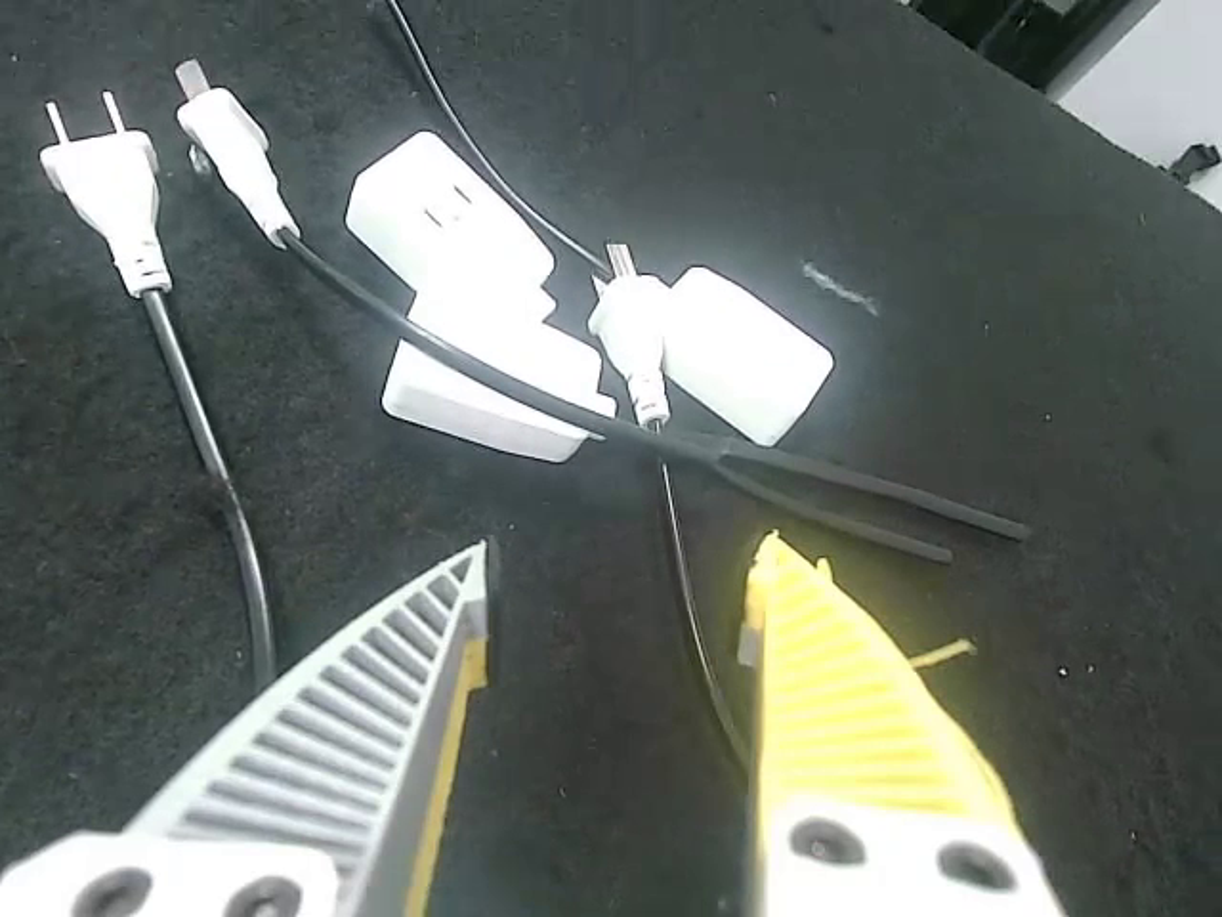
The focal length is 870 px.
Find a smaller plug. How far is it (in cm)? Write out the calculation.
Position in the image: (104, 172)
Edges: (81, 215), (155, 162)
Span in the image = √((155 − 81)² + (215 − 162)²) = 91 px
True span ≈ 2.1 cm
Depth = focal length × true span / span in the image = 870 × 2.1 / 91 = 20.1 cm
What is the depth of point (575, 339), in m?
0.235
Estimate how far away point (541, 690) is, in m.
0.193
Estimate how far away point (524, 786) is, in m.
0.184
